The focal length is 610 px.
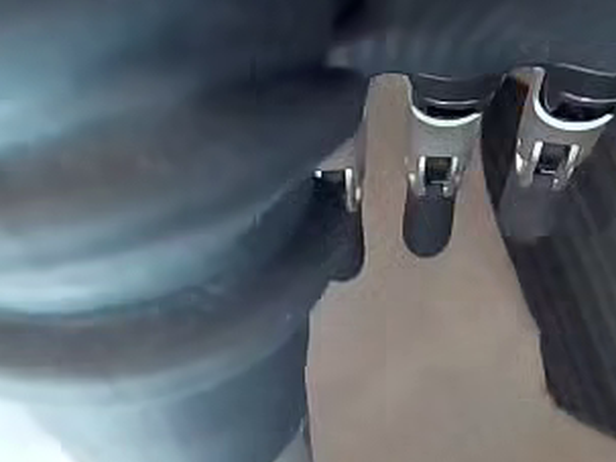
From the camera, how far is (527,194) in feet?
0.512

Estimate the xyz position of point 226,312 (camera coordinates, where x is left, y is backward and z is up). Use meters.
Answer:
(0.008, -0.058, -0.008)

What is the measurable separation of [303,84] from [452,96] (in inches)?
3.29

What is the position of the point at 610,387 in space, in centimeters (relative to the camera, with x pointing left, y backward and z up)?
(-30.9, -58.5, -15.9)

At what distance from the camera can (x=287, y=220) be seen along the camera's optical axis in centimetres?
6.3

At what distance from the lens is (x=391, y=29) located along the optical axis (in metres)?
0.068

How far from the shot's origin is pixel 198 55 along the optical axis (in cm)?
4.9

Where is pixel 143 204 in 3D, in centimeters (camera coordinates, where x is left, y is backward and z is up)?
(1.3, -5.0, 0.2)

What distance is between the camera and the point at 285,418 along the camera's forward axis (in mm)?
70

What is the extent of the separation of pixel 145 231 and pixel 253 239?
1.1 centimetres

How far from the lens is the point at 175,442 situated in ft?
0.204

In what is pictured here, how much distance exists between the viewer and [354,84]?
0.062 metres

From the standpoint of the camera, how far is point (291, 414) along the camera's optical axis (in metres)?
0.071

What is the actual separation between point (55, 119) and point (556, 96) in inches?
4.10

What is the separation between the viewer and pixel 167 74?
4.8cm

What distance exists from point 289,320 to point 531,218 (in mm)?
119

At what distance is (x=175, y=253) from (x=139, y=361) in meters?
0.011
